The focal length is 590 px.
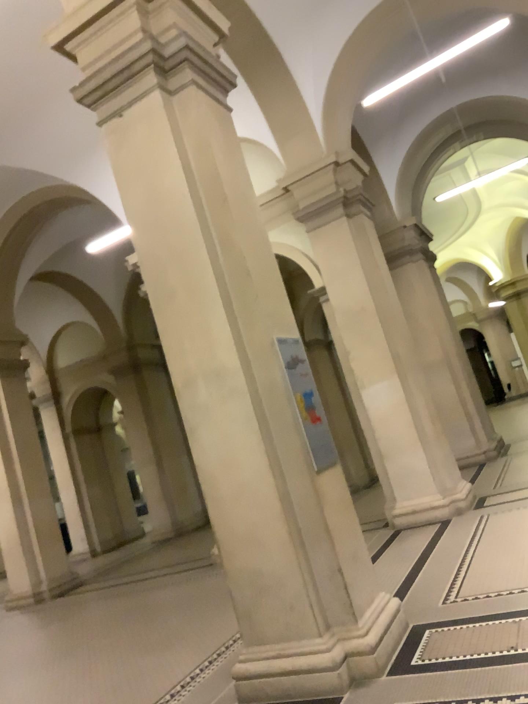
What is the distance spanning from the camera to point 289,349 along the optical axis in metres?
3.92

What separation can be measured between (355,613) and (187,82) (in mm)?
3604

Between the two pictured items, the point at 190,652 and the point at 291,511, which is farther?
the point at 190,652

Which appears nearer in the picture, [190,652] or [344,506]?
[344,506]

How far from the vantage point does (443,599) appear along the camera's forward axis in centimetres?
416

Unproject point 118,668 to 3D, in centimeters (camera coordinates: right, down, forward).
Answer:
(-111, 249, 455)

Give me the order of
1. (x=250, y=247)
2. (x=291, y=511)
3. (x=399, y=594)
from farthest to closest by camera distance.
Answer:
(x=399, y=594), (x=250, y=247), (x=291, y=511)

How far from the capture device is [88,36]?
4250 millimetres

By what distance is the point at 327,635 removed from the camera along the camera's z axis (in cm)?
346

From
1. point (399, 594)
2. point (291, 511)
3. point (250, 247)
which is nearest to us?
point (291, 511)

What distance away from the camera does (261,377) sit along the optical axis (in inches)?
147

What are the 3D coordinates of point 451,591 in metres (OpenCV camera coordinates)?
(1.36, 1.78, 4.27)

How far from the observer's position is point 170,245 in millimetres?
3920

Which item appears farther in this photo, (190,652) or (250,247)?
(190,652)

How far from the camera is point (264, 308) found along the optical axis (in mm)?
3918

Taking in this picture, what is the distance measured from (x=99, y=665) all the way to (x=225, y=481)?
7.07 ft

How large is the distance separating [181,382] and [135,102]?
1.96m

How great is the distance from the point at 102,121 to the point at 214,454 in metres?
2.48

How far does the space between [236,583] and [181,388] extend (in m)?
1.27

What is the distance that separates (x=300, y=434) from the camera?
147 inches

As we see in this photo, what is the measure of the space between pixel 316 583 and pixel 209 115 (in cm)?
315

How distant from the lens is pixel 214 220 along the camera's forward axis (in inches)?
154

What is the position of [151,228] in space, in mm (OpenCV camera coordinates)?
(-755, -788, 4008)
